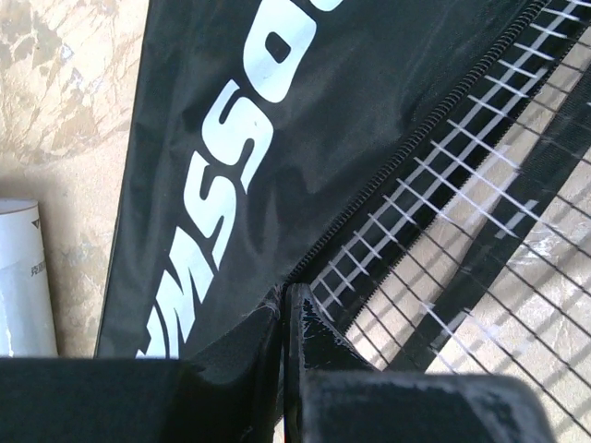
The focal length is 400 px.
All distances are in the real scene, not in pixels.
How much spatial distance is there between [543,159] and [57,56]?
27.2 centimetres

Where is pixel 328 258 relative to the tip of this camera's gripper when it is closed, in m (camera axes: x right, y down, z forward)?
(0.018, -0.007, 0.056)

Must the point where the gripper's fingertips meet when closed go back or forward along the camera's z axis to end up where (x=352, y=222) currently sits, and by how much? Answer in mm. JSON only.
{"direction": "forward", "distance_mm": 49}

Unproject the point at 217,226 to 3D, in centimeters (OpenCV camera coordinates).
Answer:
(-4.4, 0.3, 22.6)

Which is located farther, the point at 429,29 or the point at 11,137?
the point at 11,137

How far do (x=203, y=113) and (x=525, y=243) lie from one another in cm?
17.5

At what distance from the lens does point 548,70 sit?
0.161 meters

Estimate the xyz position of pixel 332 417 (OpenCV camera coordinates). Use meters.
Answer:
(0.003, 0.016, 0.032)

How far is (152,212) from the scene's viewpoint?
0.787 ft

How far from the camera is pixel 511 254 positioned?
179mm

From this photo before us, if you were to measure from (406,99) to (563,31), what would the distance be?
0.067 metres

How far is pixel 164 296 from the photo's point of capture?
0.811 feet

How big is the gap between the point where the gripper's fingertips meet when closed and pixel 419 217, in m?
0.078

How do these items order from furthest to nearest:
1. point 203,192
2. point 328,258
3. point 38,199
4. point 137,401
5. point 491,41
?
1. point 38,199
2. point 203,192
3. point 328,258
4. point 491,41
5. point 137,401

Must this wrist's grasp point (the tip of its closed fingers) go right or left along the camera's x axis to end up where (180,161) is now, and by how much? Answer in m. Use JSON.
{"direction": "left", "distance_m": 0.064}

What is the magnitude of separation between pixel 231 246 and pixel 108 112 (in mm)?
110

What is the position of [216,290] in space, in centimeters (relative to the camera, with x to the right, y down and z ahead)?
(-4.5, 4.0, 23.2)

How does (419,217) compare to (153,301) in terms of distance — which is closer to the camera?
(419,217)

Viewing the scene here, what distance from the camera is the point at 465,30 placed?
0.545ft

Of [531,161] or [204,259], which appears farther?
[204,259]

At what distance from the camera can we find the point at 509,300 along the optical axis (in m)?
0.186

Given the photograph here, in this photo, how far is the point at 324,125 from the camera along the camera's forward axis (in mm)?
194

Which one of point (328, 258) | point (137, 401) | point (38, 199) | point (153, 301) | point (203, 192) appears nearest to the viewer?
point (137, 401)

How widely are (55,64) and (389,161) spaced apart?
0.685 feet

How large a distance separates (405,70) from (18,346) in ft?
0.912

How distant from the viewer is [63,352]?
0.295 metres

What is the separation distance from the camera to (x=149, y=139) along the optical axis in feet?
0.760
